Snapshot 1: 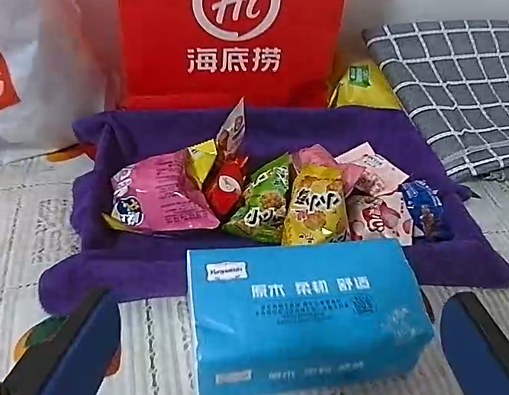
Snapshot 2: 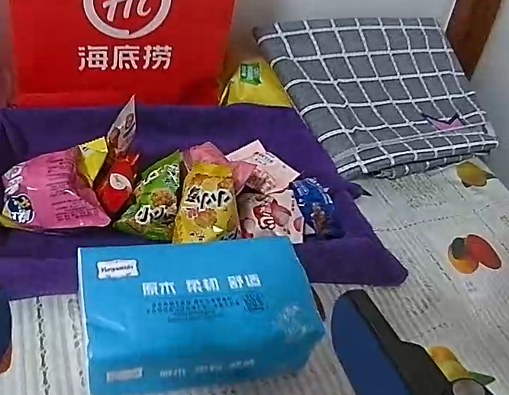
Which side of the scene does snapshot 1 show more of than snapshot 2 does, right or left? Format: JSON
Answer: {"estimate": "left"}
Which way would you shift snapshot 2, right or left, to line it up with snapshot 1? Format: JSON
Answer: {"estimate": "right"}
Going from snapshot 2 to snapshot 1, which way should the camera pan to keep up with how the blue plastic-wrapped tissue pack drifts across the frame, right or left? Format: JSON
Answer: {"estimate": "right"}
